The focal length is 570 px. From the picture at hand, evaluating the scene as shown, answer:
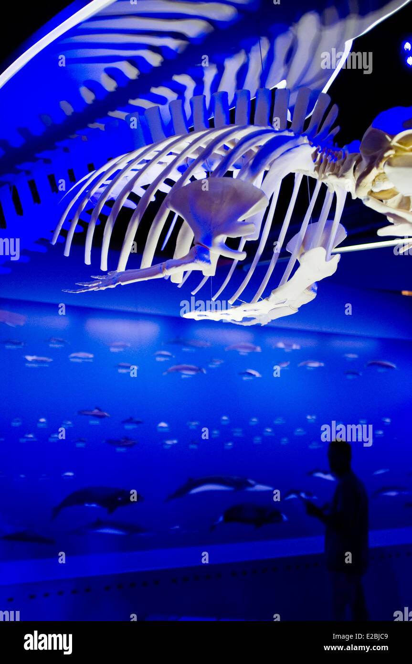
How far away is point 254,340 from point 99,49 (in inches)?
157

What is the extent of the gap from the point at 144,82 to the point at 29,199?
3.87 feet

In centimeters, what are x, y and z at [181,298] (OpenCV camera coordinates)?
(-26, -35, 586)

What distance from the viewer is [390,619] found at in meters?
5.18

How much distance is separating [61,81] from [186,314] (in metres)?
1.37

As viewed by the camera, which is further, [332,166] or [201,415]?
[201,415]

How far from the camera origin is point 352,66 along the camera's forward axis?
3.63 meters

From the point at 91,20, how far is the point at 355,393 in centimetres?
511

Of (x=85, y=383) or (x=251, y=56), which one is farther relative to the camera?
(x=85, y=383)

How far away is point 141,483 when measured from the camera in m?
5.54

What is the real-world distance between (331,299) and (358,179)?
3929 mm

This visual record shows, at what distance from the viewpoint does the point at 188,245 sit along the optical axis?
8.38 feet

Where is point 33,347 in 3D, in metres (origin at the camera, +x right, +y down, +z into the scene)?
(-1.56, 0.14, 5.17)

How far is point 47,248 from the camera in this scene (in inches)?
211

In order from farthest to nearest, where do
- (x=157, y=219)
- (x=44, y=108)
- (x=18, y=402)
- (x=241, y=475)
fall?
(x=241, y=475) > (x=18, y=402) > (x=44, y=108) > (x=157, y=219)

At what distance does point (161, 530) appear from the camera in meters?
5.58

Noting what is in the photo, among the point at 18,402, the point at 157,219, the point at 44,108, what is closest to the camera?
the point at 157,219

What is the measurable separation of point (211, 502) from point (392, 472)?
89.0 inches

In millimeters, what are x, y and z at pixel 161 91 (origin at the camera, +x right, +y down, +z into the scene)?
(-235, -1261, 2982)

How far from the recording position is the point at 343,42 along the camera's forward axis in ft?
9.35

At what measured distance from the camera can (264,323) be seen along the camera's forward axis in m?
3.14

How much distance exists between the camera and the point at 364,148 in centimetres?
254
